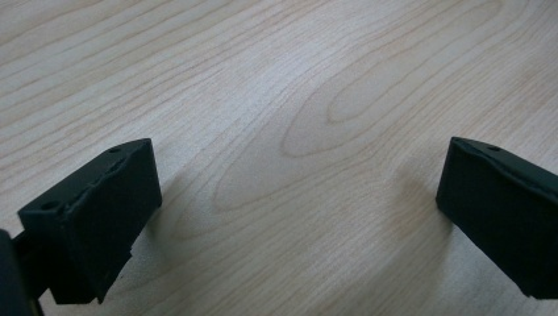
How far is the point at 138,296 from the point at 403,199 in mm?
93

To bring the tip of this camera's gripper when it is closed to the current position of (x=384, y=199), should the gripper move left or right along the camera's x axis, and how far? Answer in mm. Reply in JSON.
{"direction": "right", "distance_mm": 32}

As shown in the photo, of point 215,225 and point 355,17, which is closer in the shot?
point 215,225

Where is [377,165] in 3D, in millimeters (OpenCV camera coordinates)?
(36, 3, 104)

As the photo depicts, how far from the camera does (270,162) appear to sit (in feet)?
0.34

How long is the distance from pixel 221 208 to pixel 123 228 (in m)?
0.03

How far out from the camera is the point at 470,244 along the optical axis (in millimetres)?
94

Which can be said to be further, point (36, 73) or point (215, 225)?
point (36, 73)

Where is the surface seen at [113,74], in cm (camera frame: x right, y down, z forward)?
(-6.9, -3.5, 11.8)

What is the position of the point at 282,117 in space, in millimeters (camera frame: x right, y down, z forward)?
(1, -16, 111)

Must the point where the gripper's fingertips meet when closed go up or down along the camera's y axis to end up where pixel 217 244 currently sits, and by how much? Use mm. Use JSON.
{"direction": "down", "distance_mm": 33}

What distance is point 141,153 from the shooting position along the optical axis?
77 millimetres

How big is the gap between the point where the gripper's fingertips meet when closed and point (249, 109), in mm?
22

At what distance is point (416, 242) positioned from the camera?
95 mm

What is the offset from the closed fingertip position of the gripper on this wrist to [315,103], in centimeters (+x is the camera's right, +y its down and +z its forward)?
(1.0, -1.7, 0.5)

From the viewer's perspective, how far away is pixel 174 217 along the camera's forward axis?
3.84 inches

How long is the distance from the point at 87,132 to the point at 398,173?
0.12m

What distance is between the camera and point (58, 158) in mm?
106

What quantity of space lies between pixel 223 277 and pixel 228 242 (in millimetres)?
11

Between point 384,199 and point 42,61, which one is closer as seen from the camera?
point 384,199

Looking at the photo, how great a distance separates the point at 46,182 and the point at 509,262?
144 mm

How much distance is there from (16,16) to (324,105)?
14.5cm

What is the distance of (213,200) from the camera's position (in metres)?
0.10

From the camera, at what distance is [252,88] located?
116 mm

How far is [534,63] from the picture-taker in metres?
0.12
